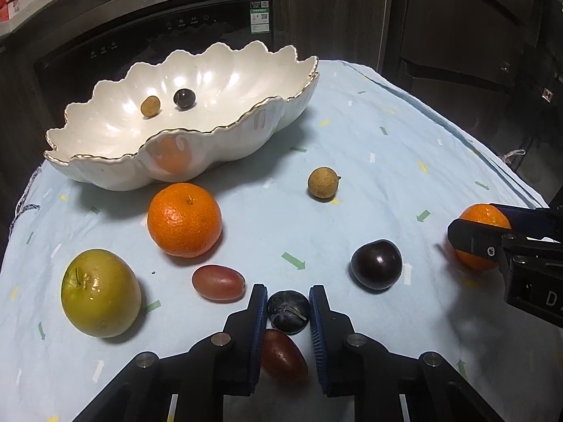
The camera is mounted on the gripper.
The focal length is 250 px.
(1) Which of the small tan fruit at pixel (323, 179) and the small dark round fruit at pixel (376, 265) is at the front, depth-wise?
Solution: small dark round fruit
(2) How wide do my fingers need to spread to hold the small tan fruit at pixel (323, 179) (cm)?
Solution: 2.1
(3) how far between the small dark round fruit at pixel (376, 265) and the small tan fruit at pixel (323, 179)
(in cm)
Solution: 7.1
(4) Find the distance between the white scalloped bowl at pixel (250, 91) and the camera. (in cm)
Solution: 27.6
